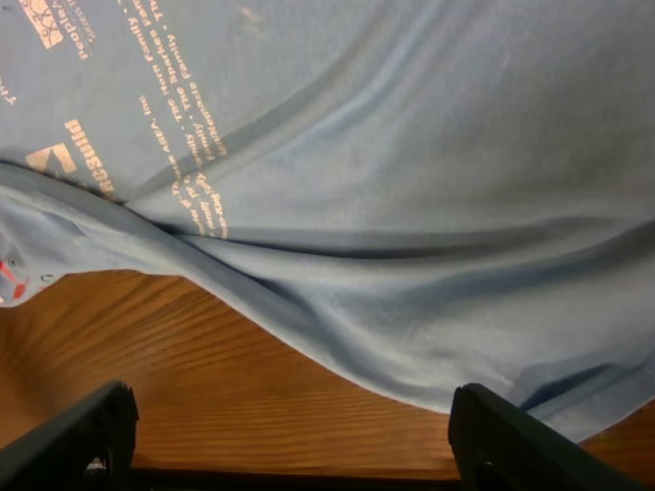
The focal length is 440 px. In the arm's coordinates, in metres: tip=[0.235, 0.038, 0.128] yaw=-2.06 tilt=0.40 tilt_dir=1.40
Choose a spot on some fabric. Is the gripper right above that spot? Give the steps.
Fabric: at (425, 172)
Spot straight below the gripper: (405, 174)
Error right in the picture ≈ 0.008 m
Error up in the picture ≈ 0.002 m
Picture right, in the arm's axes = (cos(yaw), sin(yaw)) = (cos(-2.06), sin(-2.06)) = (-0.470, -0.883)
Picture up, in the arm's axes = (-sin(yaw), cos(yaw)) = (0.883, -0.470)
Move = error right · picture right + error up · picture up = 0.008 · (-0.470, -0.883) + 0.002 · (0.883, -0.470) = (-0.002, -0.008) m
Goal = tip + move = (0.235, 0.038) + (-0.002, -0.008) = (0.233, 0.030) m
Distance to move = √((-0.002)² + (-0.008)²) = 0.008 m
Lined up (within 0.02 m)? 0.008 < 0.02, so yes
